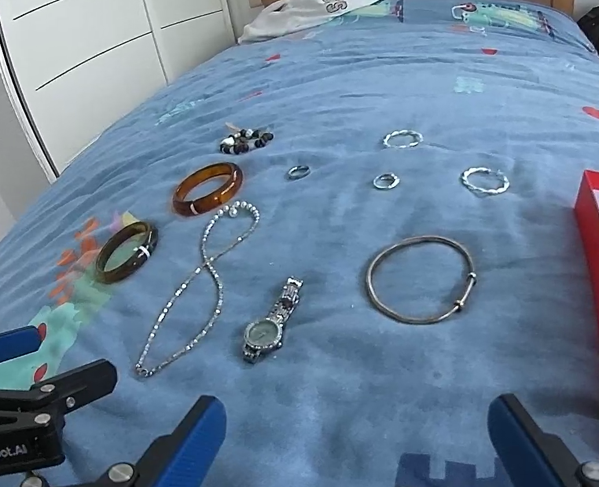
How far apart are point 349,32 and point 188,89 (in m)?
0.557

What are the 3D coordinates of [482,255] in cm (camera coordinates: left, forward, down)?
(-11.6, 20.5, 0.5)

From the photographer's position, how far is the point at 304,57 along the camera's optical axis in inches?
29.49

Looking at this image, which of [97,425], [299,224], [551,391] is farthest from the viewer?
[299,224]

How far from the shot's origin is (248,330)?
21.1 cm

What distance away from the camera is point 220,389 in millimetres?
188

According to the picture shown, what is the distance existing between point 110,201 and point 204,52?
62.34 inches

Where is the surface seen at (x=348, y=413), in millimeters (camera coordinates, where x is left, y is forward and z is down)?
(-23, 158, 83)

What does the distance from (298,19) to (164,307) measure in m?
1.378

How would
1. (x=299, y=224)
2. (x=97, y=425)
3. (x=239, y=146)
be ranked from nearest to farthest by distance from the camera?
(x=97, y=425), (x=299, y=224), (x=239, y=146)

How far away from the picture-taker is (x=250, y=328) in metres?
0.212

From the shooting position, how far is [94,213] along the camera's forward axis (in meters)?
0.410

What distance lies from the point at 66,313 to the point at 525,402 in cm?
36.5

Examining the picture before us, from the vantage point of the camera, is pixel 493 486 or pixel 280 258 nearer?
pixel 493 486

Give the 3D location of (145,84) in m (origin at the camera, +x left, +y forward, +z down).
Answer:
(0.678, 1.325, -0.698)

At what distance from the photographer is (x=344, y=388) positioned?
0.554 ft

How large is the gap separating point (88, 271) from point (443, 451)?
1.140 feet

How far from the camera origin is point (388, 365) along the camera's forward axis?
0.562 feet

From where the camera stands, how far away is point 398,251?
0.227 meters

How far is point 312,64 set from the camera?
67.2 centimetres

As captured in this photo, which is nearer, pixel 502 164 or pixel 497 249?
pixel 497 249

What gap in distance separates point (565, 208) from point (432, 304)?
0.148 metres

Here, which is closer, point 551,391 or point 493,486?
point 493,486
